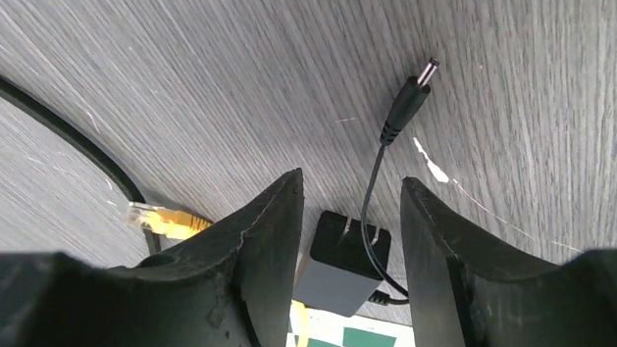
The black adapter near [337, 277] sits 5.9 centimeters from the gripper's fingertips.
Relative to my fingers, the small black plug near [416, 89] is on my right.
Along the gripper's pointing direction, the small black plug near [416, 89] lies ahead of the fingertips by 1.3 centimeters.
